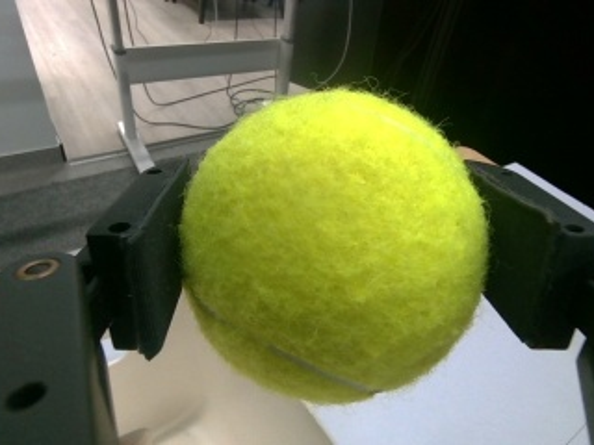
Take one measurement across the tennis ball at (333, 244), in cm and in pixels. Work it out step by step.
Actual size ≈ 6.5 cm
Endpoints: (285, 99), (382, 390)
Apparent size = √((382 - 285)² + (390 - 99)²) = 307 px
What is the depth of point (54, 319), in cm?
6.0
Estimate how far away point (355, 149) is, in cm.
7.8
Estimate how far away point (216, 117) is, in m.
2.100
